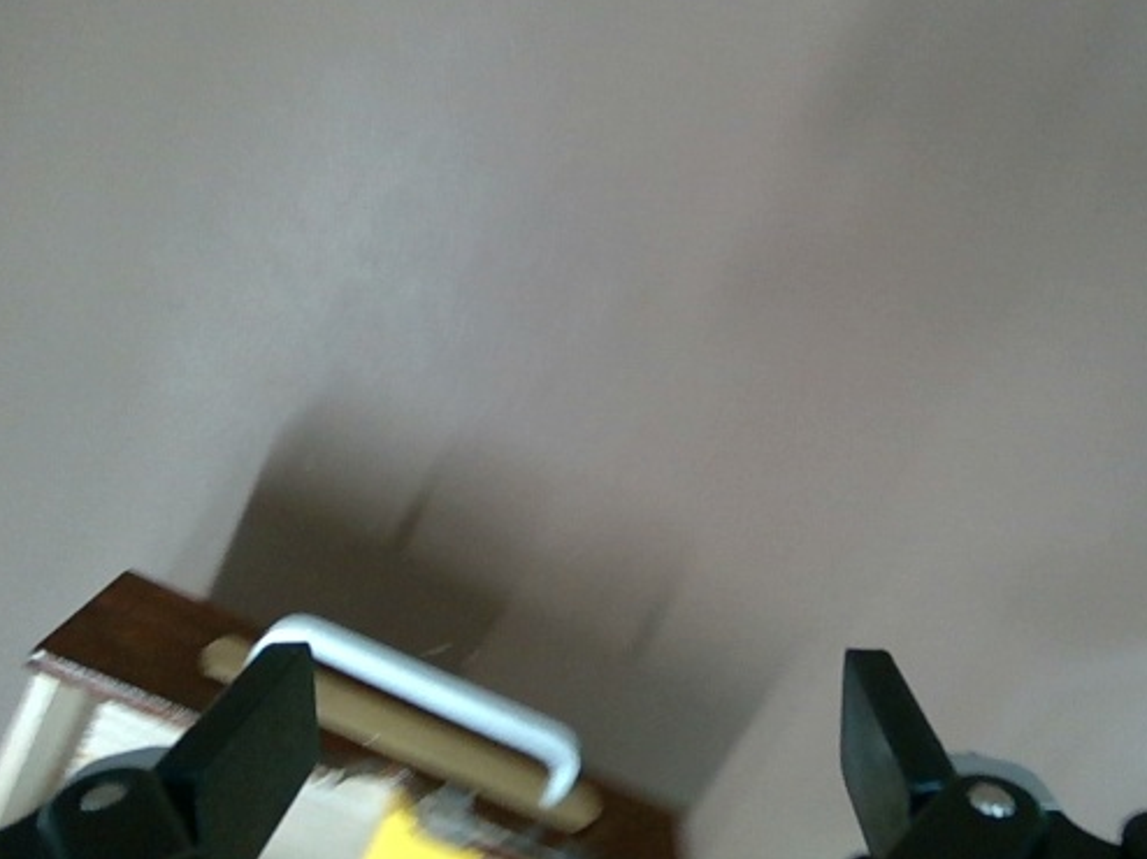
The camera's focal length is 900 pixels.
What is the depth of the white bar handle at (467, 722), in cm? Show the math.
Real size ≈ 16.5 cm
Edges: (273, 626), (576, 777)
Size in the image = √((576 − 273)² + (777 − 626)²) = 339 px
Depth = focal length × real size / size in the image = 900 × 16.5 / 339 = 43.8 cm
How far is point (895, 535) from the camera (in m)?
0.571
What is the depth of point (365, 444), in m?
0.554
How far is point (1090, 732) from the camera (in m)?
0.611
